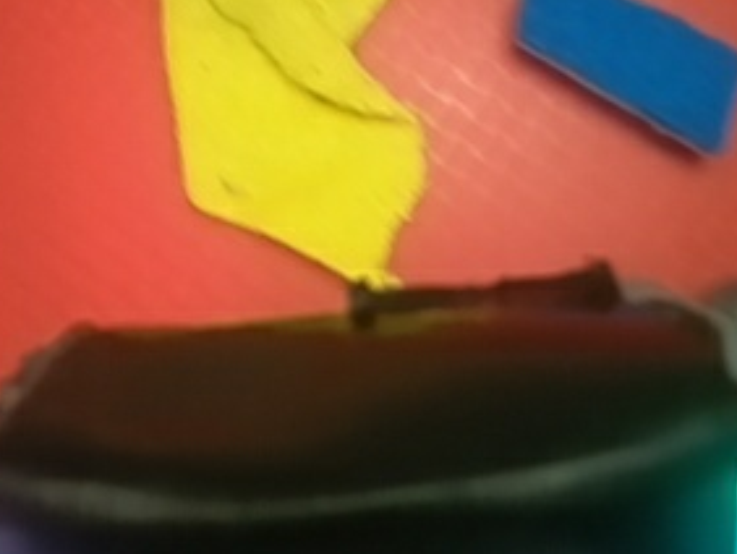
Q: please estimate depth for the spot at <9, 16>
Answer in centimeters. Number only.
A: 26.1
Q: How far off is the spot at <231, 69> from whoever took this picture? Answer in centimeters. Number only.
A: 25.0
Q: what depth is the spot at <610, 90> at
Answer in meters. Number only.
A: 0.241
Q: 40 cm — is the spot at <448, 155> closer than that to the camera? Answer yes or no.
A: Yes
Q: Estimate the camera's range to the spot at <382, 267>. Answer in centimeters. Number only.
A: 25.3
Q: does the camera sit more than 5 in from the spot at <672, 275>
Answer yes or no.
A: Yes
